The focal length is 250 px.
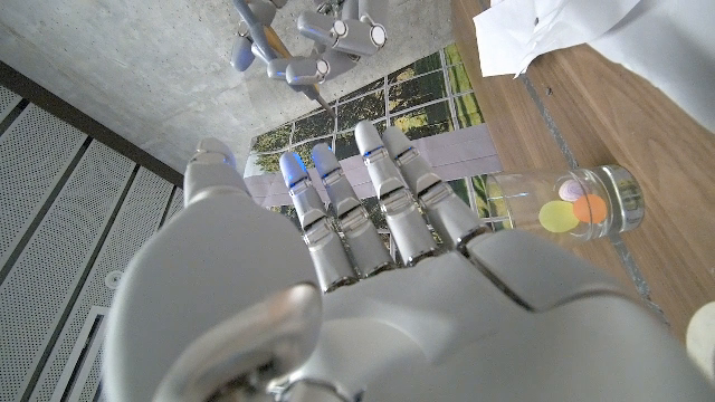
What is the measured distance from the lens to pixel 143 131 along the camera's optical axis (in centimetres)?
118.7

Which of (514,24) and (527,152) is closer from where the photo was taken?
(514,24)

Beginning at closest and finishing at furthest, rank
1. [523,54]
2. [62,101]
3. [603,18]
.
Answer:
1. [603,18]
2. [523,54]
3. [62,101]

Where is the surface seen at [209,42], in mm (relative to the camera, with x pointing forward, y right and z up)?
(888, -509, 537)

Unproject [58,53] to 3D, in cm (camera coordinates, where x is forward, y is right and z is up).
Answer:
(92.4, -108.7, 52.3)

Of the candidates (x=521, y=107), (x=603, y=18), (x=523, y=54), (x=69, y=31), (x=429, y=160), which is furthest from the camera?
(x=69, y=31)

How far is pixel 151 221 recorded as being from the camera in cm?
123.9

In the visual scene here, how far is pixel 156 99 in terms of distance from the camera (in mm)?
1063

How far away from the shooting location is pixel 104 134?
116.2 cm

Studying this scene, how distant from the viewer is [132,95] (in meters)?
1.049

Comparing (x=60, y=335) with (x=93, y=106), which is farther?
(x=93, y=106)

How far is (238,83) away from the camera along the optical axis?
99.7 centimetres

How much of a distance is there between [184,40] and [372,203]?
2.828 feet

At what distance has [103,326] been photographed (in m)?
1.030

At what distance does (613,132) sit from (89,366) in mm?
1598

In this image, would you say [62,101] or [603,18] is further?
[62,101]

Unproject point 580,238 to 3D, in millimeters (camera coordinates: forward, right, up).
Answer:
(244, 223, -29)

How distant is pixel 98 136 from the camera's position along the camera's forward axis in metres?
1.142

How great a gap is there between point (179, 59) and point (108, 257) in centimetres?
83.6

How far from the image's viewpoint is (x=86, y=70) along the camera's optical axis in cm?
97.3

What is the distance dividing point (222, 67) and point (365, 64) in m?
0.547

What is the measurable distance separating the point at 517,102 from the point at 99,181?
158.1 cm

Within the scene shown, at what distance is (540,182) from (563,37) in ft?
0.406
